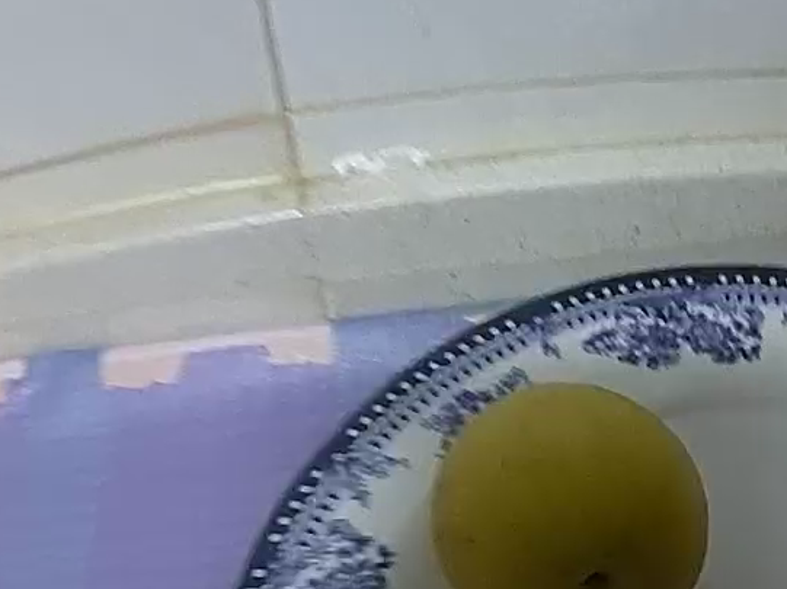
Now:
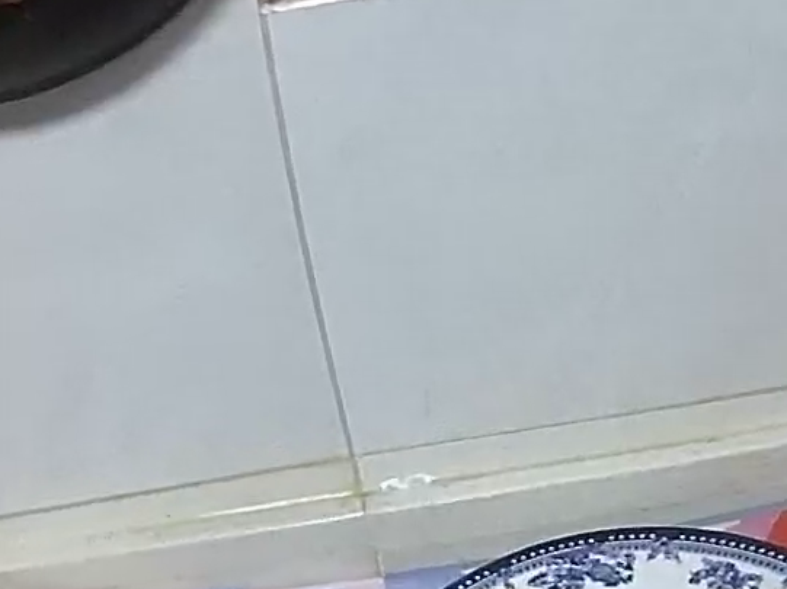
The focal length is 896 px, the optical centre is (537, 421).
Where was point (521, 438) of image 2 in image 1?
[587, 96]
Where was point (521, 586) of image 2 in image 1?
[571, 352]
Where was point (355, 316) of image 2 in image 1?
out of view
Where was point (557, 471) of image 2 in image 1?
[645, 159]
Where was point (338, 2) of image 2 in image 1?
out of view
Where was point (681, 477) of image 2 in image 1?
out of view
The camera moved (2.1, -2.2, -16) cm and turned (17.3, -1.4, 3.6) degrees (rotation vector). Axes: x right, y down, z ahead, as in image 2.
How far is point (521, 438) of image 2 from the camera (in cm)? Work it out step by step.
Match in image 1: (587, 96)
Lens distortion: too large to triangulate
Depth by eye ~ 37.9 cm
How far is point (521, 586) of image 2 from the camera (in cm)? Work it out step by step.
Match in image 1: (571, 352)
Lens distortion: small
Without the rotation = (571, 352) rotated by (-17.3, 1.4, -3.6) degrees = (598, 623)
Parallax in x = 598 - 521 = 77 px
Pixels from centre = 598 - 537 = 61 px
Depth = (focal length * move right - pixels from centre * move ahead) / parallax = (896 * 2.1 - 61 * (-16)) / 77 = (1881.6 - (-976)) / 77 = 2857.6 / 77 = 37.1 cm
